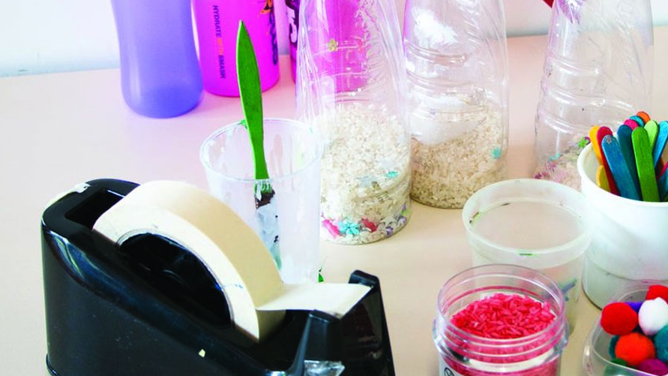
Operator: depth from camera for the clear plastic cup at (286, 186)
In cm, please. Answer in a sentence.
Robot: The clear plastic cup at (286, 186) lies at roughly 77.0 centimetres from the camera.
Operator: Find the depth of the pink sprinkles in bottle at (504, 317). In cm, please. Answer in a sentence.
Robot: In camera coordinates, the pink sprinkles in bottle at (504, 317) has a depth of 73.1 centimetres.
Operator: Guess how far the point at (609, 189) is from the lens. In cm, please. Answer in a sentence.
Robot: From the viewpoint of this photo, the point at (609, 189) is 79.1 centimetres away.
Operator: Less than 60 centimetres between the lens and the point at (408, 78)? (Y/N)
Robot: N
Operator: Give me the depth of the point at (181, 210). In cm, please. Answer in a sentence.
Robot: The depth of the point at (181, 210) is 66.3 centimetres.
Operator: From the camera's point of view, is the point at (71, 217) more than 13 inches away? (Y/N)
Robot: Y
